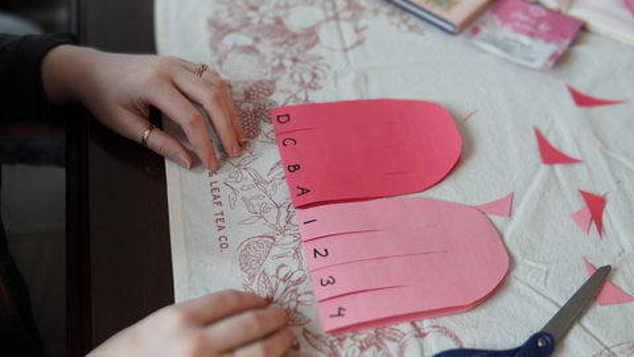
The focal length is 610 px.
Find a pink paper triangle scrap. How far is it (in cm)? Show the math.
Position in the image: (589, 99)
Endpoints: (568, 90), (621, 102)
Size in pixels = sqrt((621 - 568)^2 + (102 - 90)^2) = 54 px
Physical size: about 5.0 cm
Depth = focal length * physical size / size in pixels = 610 * 5.0 / 54 = 56.5 cm
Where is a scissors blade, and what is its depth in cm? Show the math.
Position in the image: (576, 304)
Endpoints: (551, 335), (609, 266)
Size in pixels = sqrt((609 - 551)^2 + (335 - 266)^2) = 90 px
Physical size: about 6.4 cm
Depth = focal length * physical size / size in pixels = 610 * 6.4 / 90 = 43.4 cm
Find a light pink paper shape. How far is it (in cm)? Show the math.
Position in the image: (399, 261)
Endpoints: (309, 263), (507, 255)
Size in pixels = sqrt((507 - 309)^2 + (263 - 255)^2) = 198 px
Physical size: about 14.5 cm
Depth = focal length * physical size / size in pixels = 610 * 14.5 / 198 = 44.7 cm
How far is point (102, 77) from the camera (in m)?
0.50
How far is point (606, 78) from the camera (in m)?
0.58
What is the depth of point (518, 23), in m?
0.61
